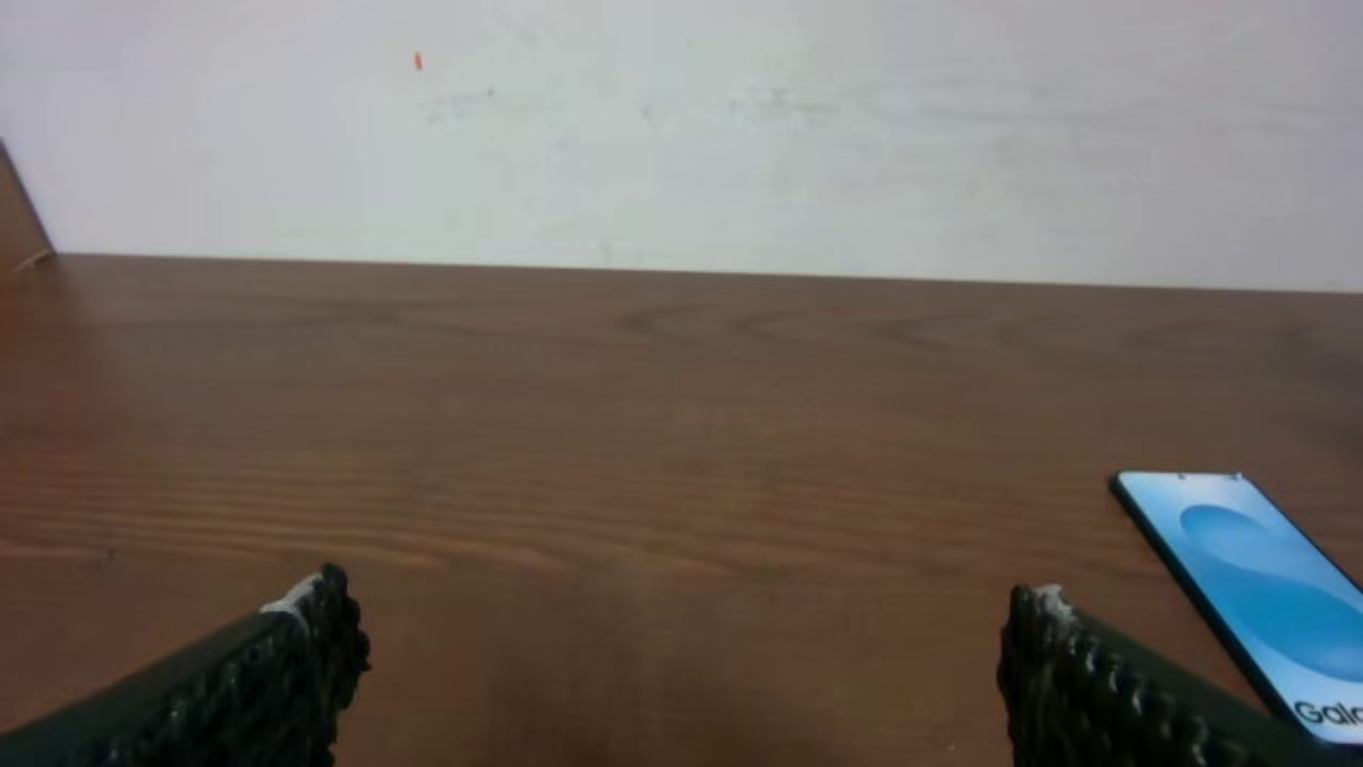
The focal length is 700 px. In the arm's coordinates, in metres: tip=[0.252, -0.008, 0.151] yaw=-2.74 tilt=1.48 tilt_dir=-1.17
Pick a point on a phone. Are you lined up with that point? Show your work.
Phone: at (1274, 597)
Going straight down, the gripper lands: below the image
Offset right in the image: about 0.267 m
Offset up in the image: about 0.150 m
Image right, in the arm's axes = (cos(yaw), sin(yaw)) = (cos(-2.74), sin(-2.74)) = (-0.920, -0.391)
Image up, in the arm's axes = (-sin(yaw), cos(yaw)) = (0.391, -0.920)
Move = offset right * image right + offset up * image up = 0.267 * (-0.920, -0.391) + 0.150 * (0.391, -0.920) = (-0.187, -0.242) m
Target = tip + move = (0.252, -0.008) + (-0.187, -0.242) = (0.065, -0.250) m
Distance to move = sqrt((-0.187)^2 + (-0.242)^2) = 0.306 m
Lined up (within 0.02 m)? 0.306 >= 0.02, so no
